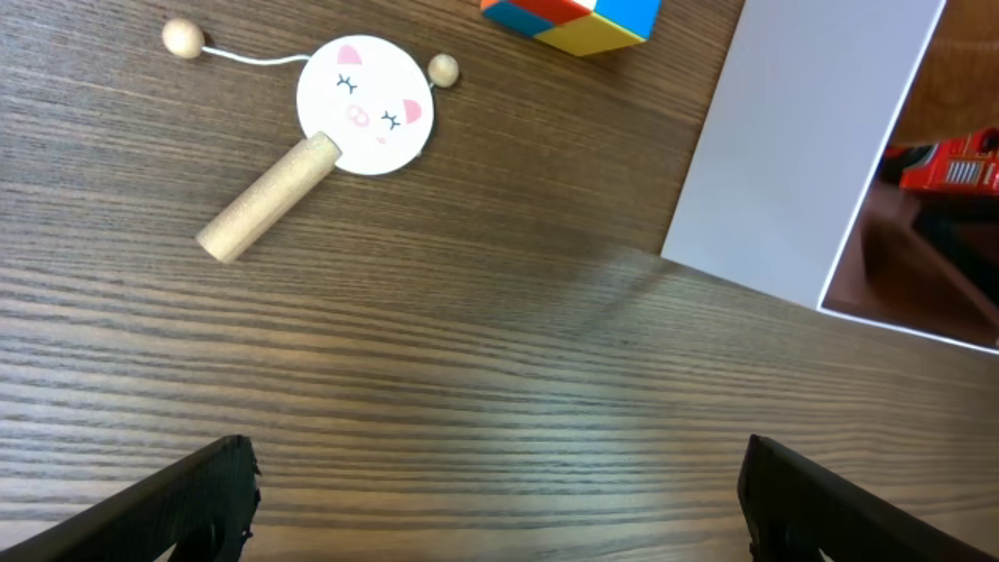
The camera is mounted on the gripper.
The gripper is lined up with the multicoloured puzzle cube at (584, 25) once it moves three centimetres right and eight centimetres up.
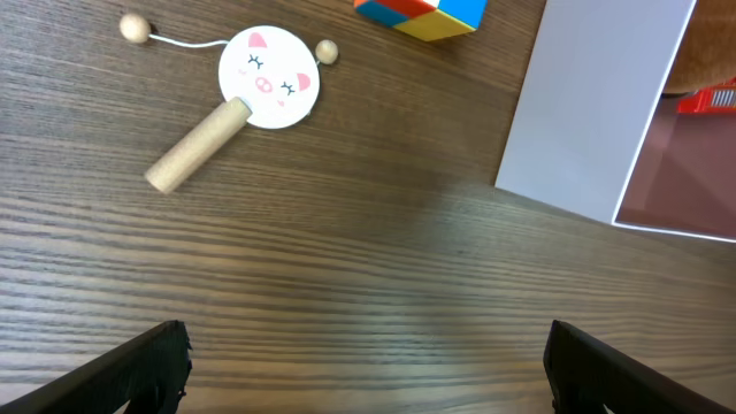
The gripper is lined up with the multicoloured puzzle cube at (432, 18) once it moves three centimetres right and eight centimetres up.
